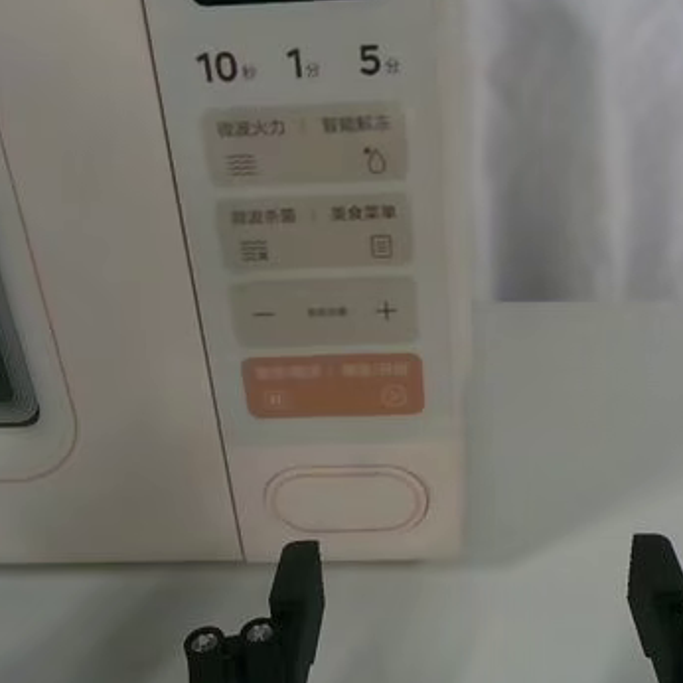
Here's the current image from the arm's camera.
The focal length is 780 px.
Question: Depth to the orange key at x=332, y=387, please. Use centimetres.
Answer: 25.4 cm

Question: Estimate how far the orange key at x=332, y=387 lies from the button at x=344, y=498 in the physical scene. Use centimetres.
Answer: 4.5 cm

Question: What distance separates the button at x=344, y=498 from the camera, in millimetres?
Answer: 273 mm

